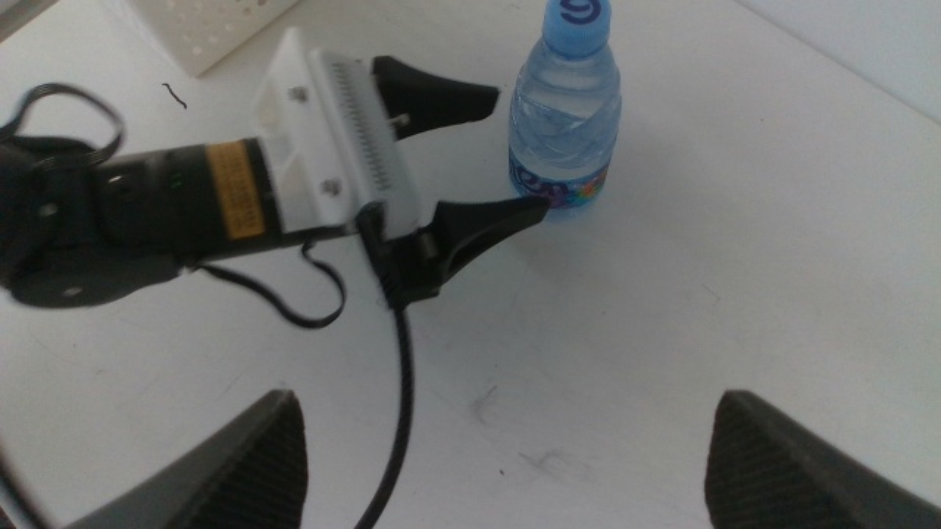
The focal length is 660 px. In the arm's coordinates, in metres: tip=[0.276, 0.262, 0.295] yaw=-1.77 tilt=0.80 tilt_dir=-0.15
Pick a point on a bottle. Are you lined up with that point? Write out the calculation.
Bottle: at (566, 125)
Going straight down, the gripper lands: below the image
Gap right in the image ≈ 0.034 m
Gap up in the image ≈ 0.190 m
Image right, in the arm's axes = (cos(yaw), sin(yaw)) = (cos(-1.77), sin(-1.77)) = (-0.198, -0.980)
Image up, in the arm's axes = (-sin(yaw), cos(yaw)) = (0.980, -0.198)
Move = gap right × image right + gap up × image up = 0.034 × (-0.198, -0.980) + 0.190 × (0.980, -0.198) = (0.179, -0.071) m
Goal = tip + move = (0.276, 0.262) + (0.179, -0.071) = (0.455, 0.191) m
Distance to move = √(0.179² + (-0.071)²) = 0.193 m
Lined up (within 0.02 m)? 0.193 ≥ 0.02, so no
